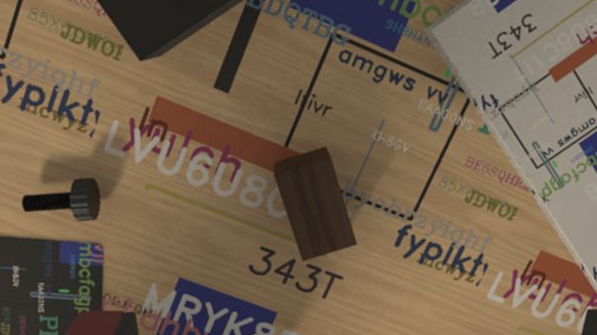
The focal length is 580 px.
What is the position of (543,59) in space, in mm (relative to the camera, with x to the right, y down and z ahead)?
(108, -48, 255)

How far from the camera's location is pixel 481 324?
29.8 centimetres

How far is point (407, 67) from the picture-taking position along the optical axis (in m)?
0.266

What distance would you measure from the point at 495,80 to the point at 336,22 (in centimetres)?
7.4

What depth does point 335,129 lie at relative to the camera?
27.1 centimetres

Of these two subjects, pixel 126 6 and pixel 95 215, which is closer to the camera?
pixel 126 6

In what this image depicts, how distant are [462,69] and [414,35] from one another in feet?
0.088

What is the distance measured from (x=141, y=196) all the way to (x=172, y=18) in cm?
9.5

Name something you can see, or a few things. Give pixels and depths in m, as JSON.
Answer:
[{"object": "bolt", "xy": [76, 200], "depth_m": 0.255}, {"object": "card", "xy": [40, 288], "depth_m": 0.282}, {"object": "block", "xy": [314, 203], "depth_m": 0.252}]

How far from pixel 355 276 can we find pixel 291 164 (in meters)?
0.071

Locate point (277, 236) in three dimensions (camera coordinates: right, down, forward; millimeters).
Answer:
(-10, 33, 282)

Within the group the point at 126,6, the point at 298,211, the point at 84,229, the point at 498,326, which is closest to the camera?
the point at 126,6

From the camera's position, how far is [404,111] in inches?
10.64

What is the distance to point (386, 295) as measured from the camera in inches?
11.49

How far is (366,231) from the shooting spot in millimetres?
283

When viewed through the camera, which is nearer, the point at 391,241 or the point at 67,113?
the point at 67,113

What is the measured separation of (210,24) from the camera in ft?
0.845

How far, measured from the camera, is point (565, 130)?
0.863 ft
